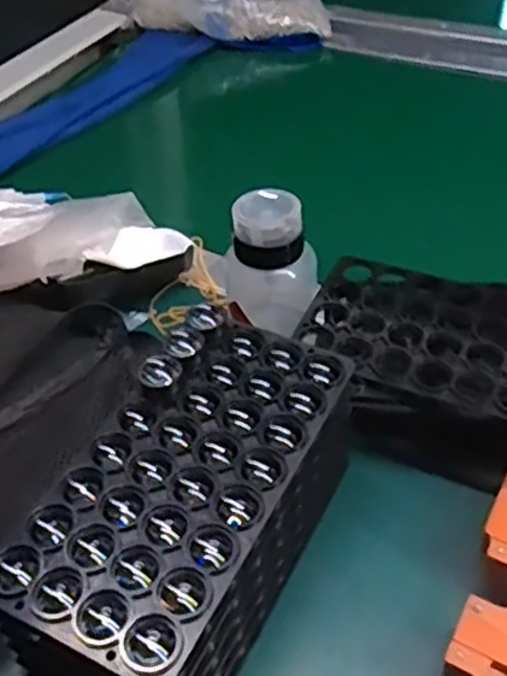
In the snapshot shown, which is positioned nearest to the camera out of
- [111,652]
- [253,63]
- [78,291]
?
[111,652]

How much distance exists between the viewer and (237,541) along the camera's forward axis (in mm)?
336

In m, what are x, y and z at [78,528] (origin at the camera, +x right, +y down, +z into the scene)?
(-0.079, 0.086, 0.343)

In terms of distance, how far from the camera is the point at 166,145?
3.248ft

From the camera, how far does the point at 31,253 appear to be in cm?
56.8

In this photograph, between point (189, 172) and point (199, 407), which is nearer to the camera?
point (199, 407)

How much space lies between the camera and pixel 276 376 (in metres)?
0.403

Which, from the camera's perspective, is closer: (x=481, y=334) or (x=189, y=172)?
(x=481, y=334)

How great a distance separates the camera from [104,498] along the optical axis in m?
0.355

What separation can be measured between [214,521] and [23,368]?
0.645 feet

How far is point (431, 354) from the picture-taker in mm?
448

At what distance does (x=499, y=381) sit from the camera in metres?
0.422

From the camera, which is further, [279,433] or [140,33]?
[140,33]

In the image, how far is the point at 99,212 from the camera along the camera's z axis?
0.585 meters

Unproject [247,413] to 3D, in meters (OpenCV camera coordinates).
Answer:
(-0.003, 0.039, 0.389)

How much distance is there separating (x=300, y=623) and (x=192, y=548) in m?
0.099

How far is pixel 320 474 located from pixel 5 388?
203mm

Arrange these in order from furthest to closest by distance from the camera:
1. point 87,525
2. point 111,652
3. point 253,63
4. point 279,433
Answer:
point 253,63, point 279,433, point 87,525, point 111,652

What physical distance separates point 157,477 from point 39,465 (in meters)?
0.123

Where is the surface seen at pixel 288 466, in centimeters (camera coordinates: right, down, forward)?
(1.7, 6.1, 36.3)

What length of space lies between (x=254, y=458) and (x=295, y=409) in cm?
3.7

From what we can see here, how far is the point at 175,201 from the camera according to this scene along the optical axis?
1.053m

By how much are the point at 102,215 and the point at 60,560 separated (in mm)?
317
